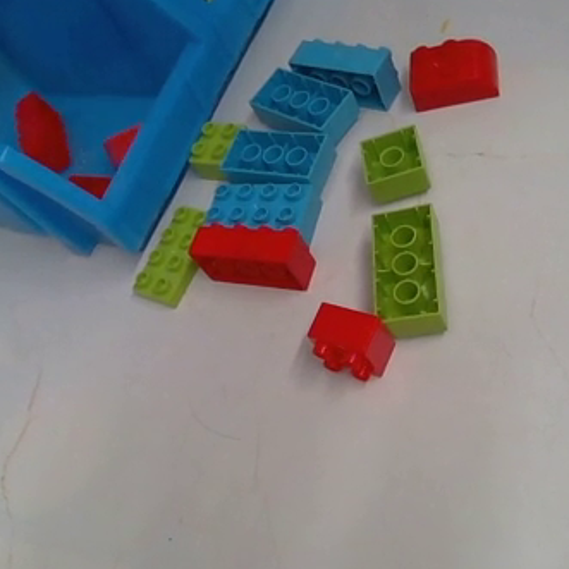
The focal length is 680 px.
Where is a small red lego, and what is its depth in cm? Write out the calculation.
Location: (454, 73)
Edge pixels: (409, 80), (496, 64)
Size in the image = √((496 - 409)² + (80 - 64)²) = 88 px
True size ≈ 4.8 cm
Depth = focal length · true size / size in the image = 680 · 4.8 / 88 = 37.1 cm
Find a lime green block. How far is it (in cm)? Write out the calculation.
Location: (167, 274)
Edge pixels: (152, 300), (201, 211)
Size in the image = √((201 - 152)² + (300 - 211)²) = 102 px
True size ≈ 6.4 cm
Depth = focal length · true size / size in the image = 680 · 6.4 / 102 = 42.7 cm
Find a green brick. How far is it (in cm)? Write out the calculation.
Location: (408, 282)
Edge pixels: (374, 275), (441, 268)
Size in the image = √((441 - 374)² + (275 - 268)²) = 67 px
True size ≈ 3.2 cm
Depth = focal length · true size / size in the image = 680 · 3.2 / 67 = 32.5 cm
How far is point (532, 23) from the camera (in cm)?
39.7
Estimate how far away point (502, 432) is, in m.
0.30
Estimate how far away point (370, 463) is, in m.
0.32
